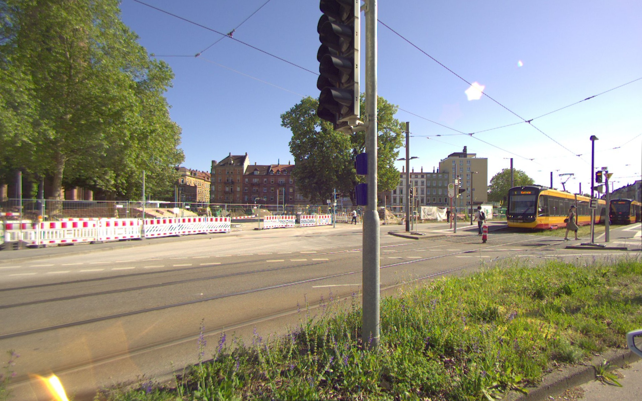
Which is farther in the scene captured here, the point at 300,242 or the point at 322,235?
the point at 322,235

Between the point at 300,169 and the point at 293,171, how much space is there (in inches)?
157

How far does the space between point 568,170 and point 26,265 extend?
143 feet

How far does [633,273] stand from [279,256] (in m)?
8.14

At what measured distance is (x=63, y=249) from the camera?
11.3 meters

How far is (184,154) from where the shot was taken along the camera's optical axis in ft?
146

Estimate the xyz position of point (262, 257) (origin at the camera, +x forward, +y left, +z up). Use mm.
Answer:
(9646, 1780, -1548)

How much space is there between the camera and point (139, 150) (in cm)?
2920

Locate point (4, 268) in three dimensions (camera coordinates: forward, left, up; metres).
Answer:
(8.09, 7.85, -1.55)

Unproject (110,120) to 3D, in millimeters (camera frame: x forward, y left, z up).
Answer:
(23890, 15422, 5726)

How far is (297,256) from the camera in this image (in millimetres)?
10027

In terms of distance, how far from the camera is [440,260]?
9.53 meters

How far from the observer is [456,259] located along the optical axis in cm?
959

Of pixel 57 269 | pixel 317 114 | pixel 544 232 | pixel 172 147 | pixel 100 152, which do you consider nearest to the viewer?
pixel 317 114

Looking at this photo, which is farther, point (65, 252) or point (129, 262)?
point (65, 252)

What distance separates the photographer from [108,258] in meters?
9.84

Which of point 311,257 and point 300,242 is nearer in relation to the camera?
point 311,257

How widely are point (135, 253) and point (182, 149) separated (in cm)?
3175

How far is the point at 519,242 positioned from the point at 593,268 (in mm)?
9053

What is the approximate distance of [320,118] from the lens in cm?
329

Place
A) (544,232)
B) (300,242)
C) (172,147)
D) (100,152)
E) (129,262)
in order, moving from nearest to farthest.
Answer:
(129,262), (300,242), (544,232), (100,152), (172,147)

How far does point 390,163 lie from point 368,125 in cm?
5501

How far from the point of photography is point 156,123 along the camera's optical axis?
2816 centimetres
